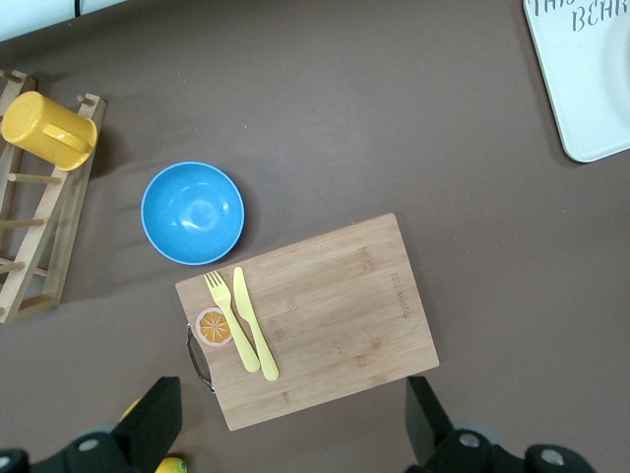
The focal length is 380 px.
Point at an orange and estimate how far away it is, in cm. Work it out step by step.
Location: (213, 329)
Edge pixels: (204, 309), (219, 345)
Apparent span = √((219 - 204)² + (345 - 309)²) = 39 px
True span ≈ 5.6 cm
Depth = focal length × true span / apparent span = 380 × 5.6 / 39 = 54.6 cm
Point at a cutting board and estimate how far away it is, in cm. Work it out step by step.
Location: (336, 298)
Edge pixels: (204, 356), (417, 289)
Apparent span = √((417 - 204)² + (356 - 289)²) = 223 px
True span ≈ 32.1 cm
Depth = focal length × true span / apparent span = 380 × 32.1 / 223 = 54.7 cm
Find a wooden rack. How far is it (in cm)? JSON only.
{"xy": [57, 212], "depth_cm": 49.6}
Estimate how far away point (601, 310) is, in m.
0.565
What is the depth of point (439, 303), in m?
0.563
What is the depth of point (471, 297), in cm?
56.2
